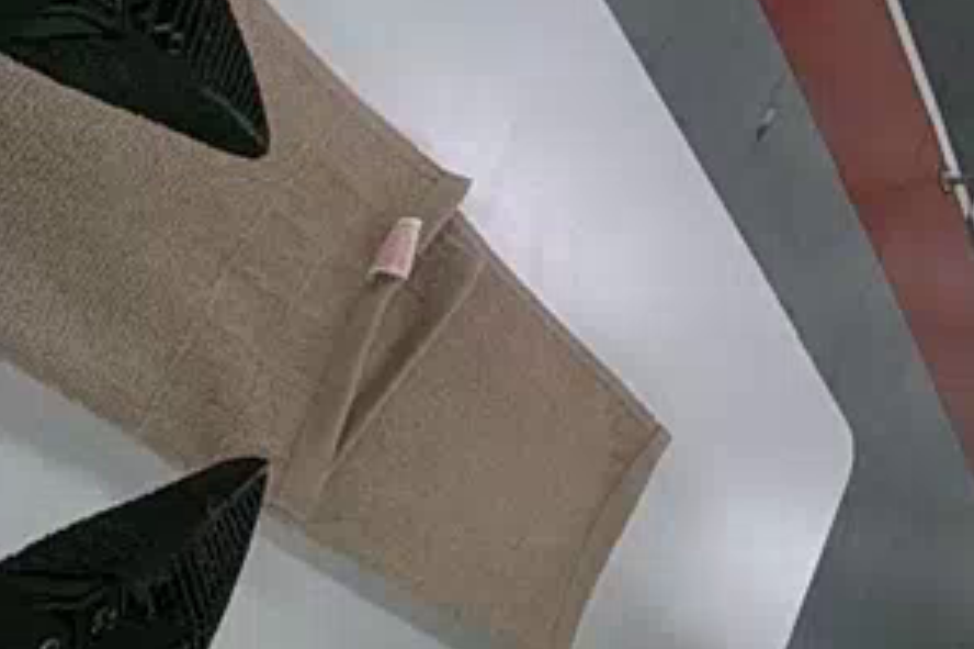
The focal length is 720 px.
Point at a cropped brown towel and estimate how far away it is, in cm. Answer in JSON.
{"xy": [159, 281], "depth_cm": 27.1}
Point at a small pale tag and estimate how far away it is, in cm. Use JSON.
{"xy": [393, 265], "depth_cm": 31.7}
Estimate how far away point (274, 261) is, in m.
0.299
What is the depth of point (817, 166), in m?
2.315
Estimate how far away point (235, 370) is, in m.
0.288
